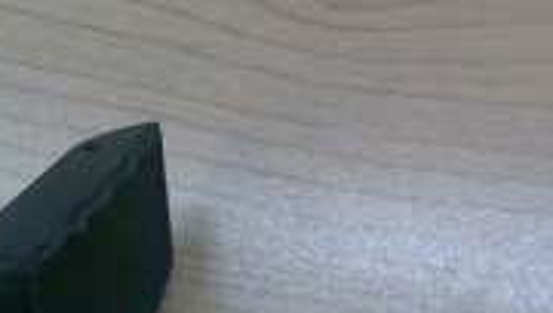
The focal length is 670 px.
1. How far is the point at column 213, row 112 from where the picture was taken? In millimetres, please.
119 millimeters
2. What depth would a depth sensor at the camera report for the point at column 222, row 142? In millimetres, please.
116 millimeters
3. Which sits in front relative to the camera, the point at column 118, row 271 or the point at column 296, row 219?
the point at column 118, row 271
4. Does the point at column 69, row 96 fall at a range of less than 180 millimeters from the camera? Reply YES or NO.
YES
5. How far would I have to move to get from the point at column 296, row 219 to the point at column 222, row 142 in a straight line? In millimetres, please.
19 millimeters
